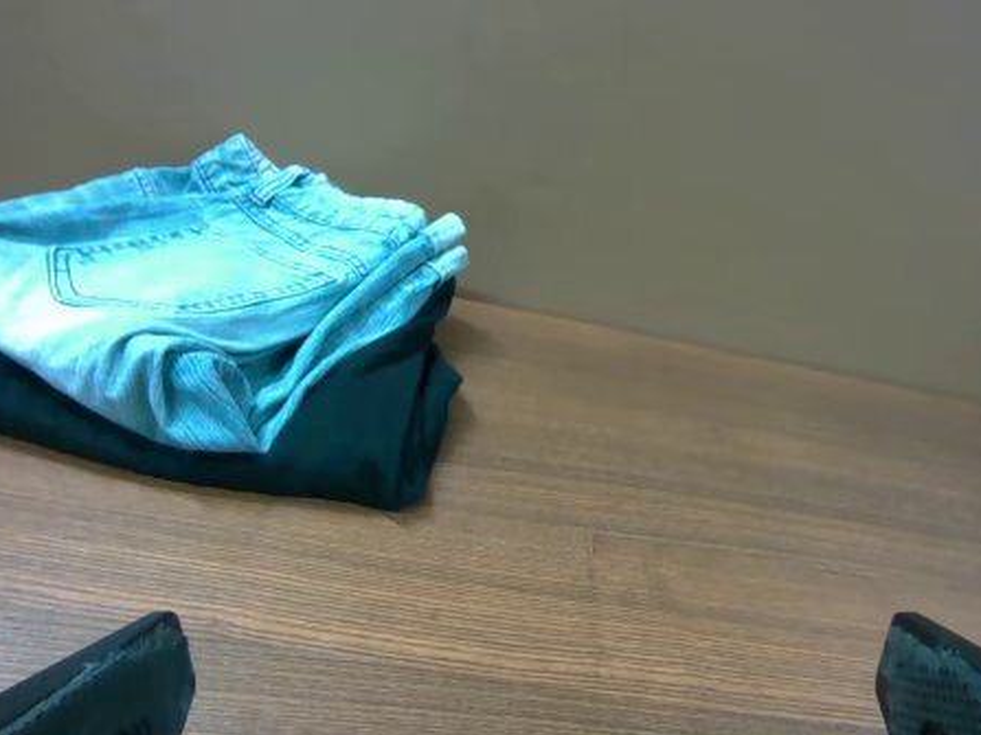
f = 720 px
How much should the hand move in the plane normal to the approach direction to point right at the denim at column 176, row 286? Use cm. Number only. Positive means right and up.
[-20.1, -4.5]

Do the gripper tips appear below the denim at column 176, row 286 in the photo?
yes

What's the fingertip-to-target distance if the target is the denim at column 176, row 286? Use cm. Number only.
36.8

